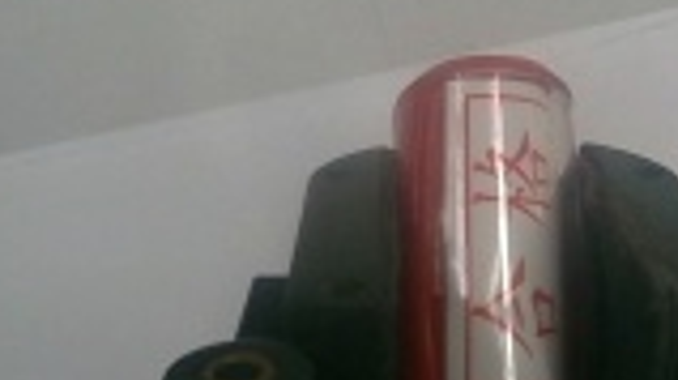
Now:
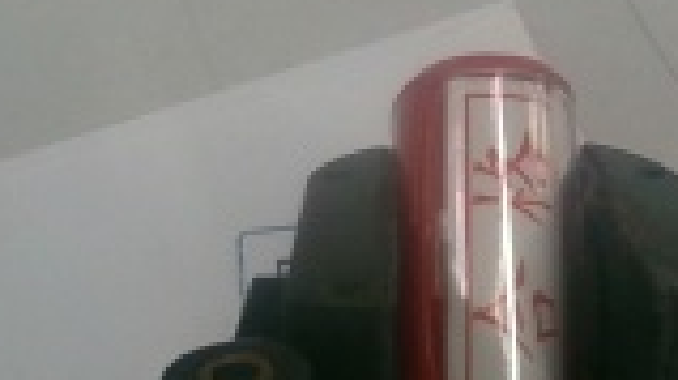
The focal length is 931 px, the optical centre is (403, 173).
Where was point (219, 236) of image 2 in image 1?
hidden
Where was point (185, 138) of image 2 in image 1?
[353, 120]
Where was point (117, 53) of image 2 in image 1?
[282, 15]
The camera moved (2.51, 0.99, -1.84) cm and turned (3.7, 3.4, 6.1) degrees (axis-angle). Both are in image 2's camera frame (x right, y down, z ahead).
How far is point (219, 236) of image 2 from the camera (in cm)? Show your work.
Match in image 1: hidden, so can't triangulate
Estimated depth ≈ 18.2 cm
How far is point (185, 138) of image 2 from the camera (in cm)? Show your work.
Match in image 1: (353, 120)
Lens distortion: small
Corrected for the turn = (353, 120) rotated by (-3.7, -3.4, -6.1) degrees = (295, 189)
Disparity in x = 295 − 185 = 110 px
Pixels from centre = 295 − 403 = -108 px
Depth = (focal length × move right − pixels from centre × move ahead) / disparity = (931 × 2.51 − (-108) × (-1.84)) / 110 = (2336.81 − 198.72) / 110 = 2138.09 / 110 = 19.4 cm
